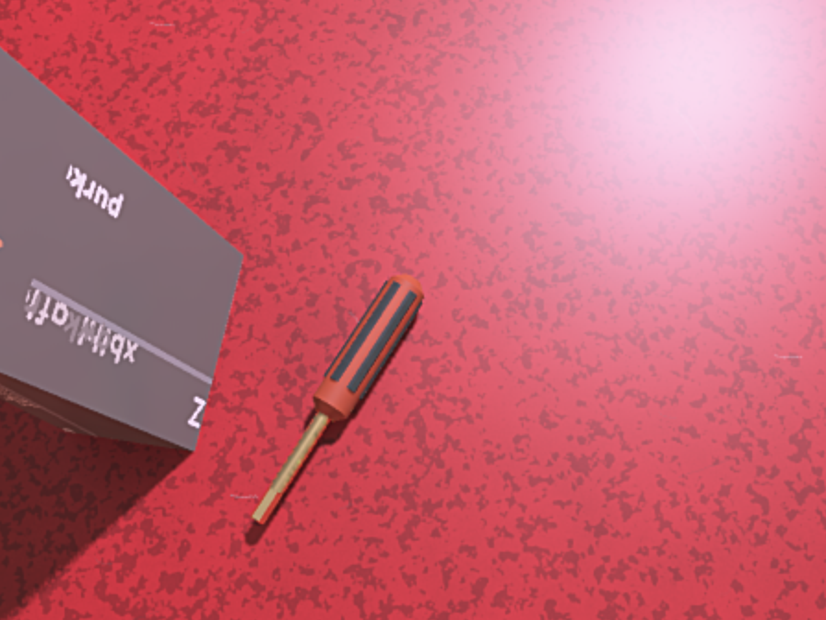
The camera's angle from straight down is 19 degrees.
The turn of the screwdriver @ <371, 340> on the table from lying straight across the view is 58 degrees.
